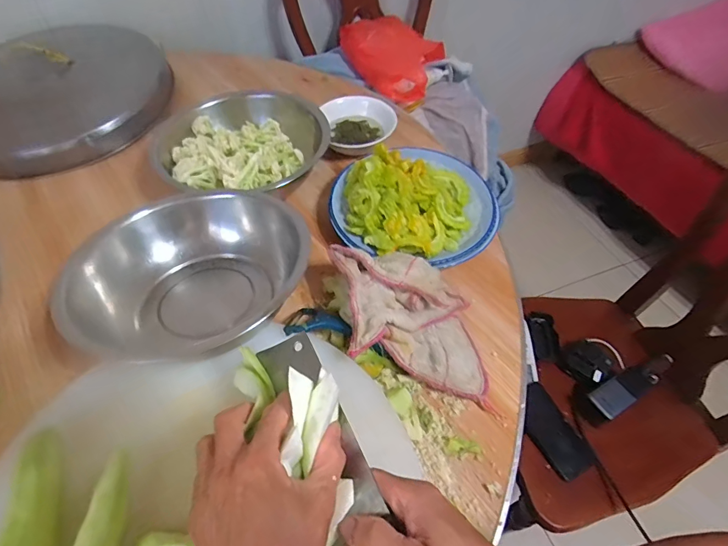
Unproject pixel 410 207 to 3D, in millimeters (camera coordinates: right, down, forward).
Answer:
(62, -88, 552)

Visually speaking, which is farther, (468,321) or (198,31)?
(198,31)

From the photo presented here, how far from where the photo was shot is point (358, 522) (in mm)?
293

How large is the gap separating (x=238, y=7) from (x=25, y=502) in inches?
41.50

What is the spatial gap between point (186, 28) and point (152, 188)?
21.89 inches

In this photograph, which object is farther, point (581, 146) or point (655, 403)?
point (581, 146)

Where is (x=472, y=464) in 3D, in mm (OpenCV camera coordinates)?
(110, 196, 424)

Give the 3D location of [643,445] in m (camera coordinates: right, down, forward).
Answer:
(0.465, 0.286, 0.700)

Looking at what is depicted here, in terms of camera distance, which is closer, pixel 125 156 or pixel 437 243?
pixel 437 243

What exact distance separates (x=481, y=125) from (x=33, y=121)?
0.934m

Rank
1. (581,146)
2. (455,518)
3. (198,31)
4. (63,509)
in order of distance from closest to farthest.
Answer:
(455,518)
(63,509)
(198,31)
(581,146)

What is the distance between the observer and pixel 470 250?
0.558m

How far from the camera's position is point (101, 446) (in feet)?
1.273

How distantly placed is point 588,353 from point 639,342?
0.472ft

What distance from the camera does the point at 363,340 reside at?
45.5cm

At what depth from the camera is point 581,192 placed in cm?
154.9

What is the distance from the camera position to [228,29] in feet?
3.295

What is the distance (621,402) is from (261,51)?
1.111 meters

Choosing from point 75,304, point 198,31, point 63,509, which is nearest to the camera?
point 63,509

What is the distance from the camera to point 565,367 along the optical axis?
2.649 feet

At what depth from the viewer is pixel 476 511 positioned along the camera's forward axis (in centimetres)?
39.9

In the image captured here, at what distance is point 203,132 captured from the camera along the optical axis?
68.7 cm

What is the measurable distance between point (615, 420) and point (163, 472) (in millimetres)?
705
